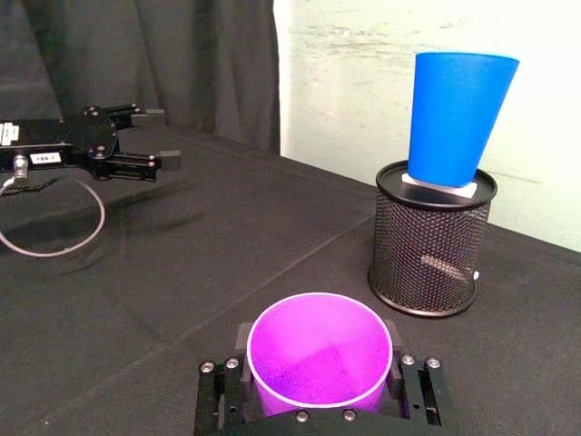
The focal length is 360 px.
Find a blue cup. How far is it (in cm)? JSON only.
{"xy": [460, 88], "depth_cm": 21.5}
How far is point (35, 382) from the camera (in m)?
0.230
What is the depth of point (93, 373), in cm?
23.6
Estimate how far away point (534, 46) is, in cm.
55.2
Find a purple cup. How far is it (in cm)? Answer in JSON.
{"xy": [320, 353], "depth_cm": 16.7}
